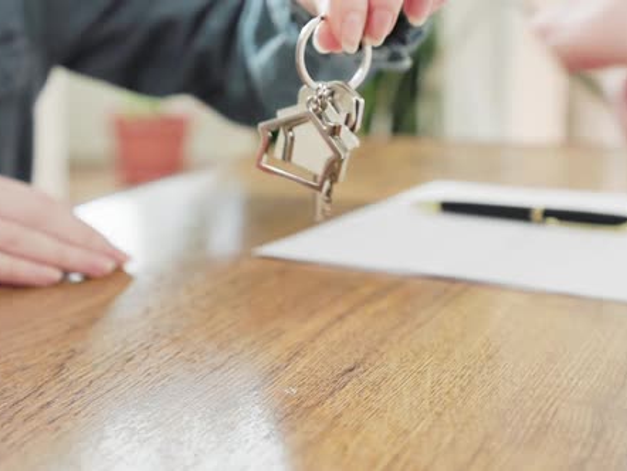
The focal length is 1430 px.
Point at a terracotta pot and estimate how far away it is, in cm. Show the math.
Location: (149, 146)
Opposite edges: (117, 163), (187, 126)
Span in pixels = √((187 − 117)² + (163 − 126)²) = 79 px
True span ≈ 17.4 cm
Distance from the camera = focal length × true span / span in pixels = 1430 × 17.4 / 79 = 315.0 cm
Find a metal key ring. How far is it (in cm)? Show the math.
Location: (302, 60)
Opposite edges: (297, 44), (368, 73)
Span in pixels = √((368 − 297)² + (73 − 44)²) = 77 px
True span ≈ 3.4 cm
Distance from the camera = focal length × true span / span in pixels = 1430 × 3.4 / 77 = 63.1 cm
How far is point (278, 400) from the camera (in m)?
0.58
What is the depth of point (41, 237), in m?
0.75
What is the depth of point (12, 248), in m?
0.75
